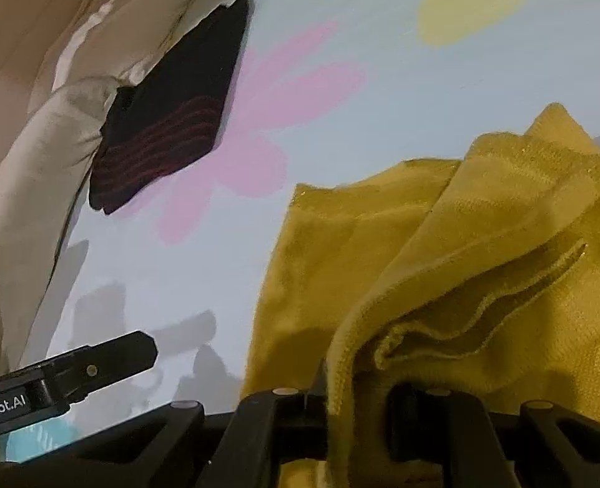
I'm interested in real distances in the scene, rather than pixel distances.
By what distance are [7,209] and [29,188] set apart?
0.040 meters

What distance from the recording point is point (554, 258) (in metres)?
0.122

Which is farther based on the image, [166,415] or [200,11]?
[200,11]

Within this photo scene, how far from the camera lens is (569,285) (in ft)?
0.393

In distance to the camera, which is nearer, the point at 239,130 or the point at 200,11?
the point at 239,130

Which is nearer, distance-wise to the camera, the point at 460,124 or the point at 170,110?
the point at 460,124

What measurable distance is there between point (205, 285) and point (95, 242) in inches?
8.93

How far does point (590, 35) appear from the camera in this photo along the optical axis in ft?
0.740

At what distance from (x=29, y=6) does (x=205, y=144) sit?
69.8 centimetres

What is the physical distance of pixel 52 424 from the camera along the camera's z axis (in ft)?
1.248

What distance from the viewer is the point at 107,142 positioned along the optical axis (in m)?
0.535

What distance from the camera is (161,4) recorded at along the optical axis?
63.6 cm

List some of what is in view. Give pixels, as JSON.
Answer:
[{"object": "yellow garment", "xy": [511, 255]}]

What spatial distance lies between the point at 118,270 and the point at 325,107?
9.48 inches

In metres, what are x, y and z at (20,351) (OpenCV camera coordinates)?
(-0.339, 0.120, 0.477)

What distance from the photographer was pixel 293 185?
31.9 centimetres

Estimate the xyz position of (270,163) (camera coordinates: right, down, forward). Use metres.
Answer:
(-0.023, -0.060, 0.347)

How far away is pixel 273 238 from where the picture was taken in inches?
11.99
